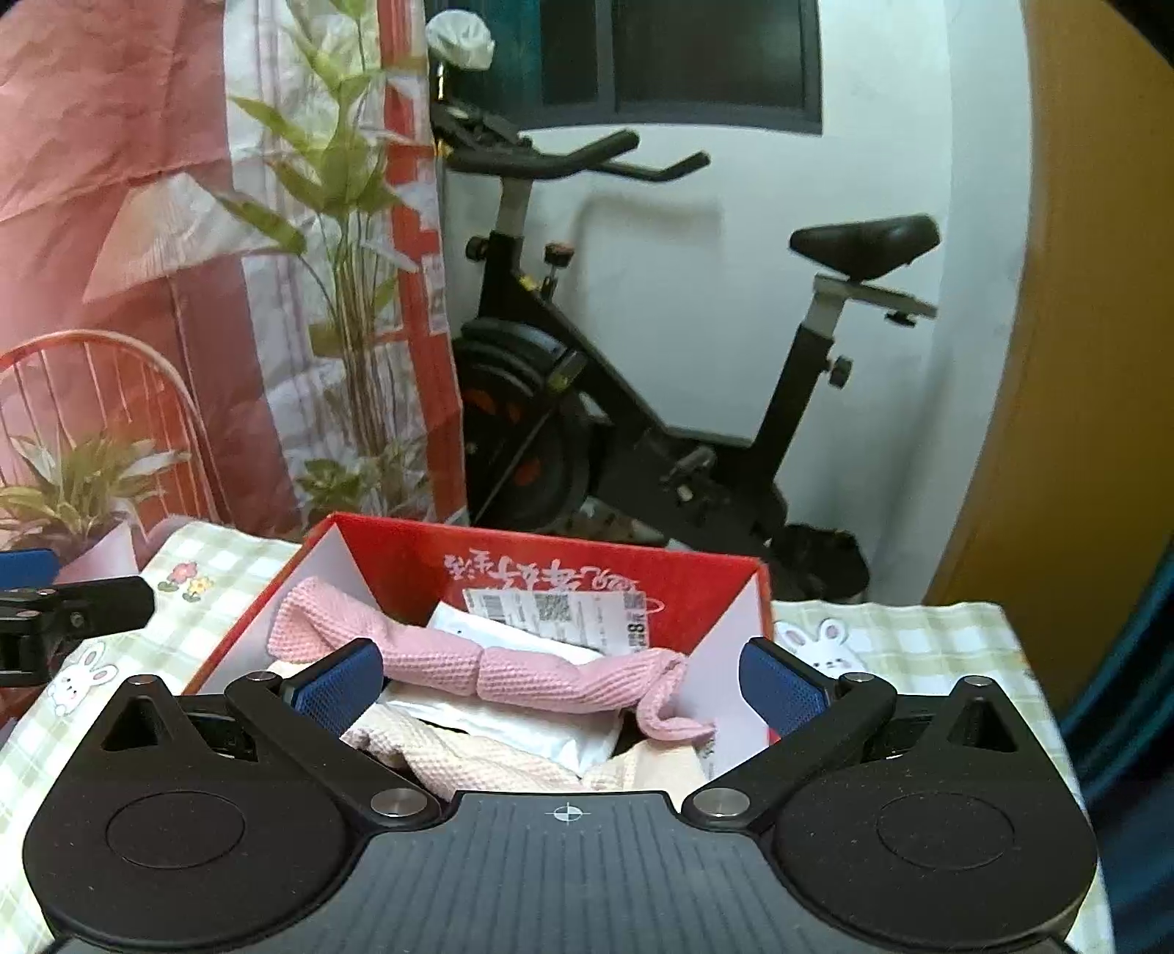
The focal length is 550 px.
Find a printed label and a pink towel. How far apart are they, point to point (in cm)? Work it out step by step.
Printed label: at (609, 624), depth: about 37.4 cm
Pink towel: at (315, 621), depth: about 29.2 cm
Offset across the image: about 17.6 cm
Depth offset = 37.4 - 29.2 = 8.2 cm
Straight-line distance = sqrt(offset across the image^2 + depth offset^2) = sqrt(17.6^2 + 8.2^2) = 19.4 cm
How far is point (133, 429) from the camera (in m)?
0.50
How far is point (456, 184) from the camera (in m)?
1.01
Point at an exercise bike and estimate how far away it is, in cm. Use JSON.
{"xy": [556, 428], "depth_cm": 109.6}
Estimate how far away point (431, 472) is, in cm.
103.0
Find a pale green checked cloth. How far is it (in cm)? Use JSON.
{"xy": [919, 647], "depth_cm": 41.4}
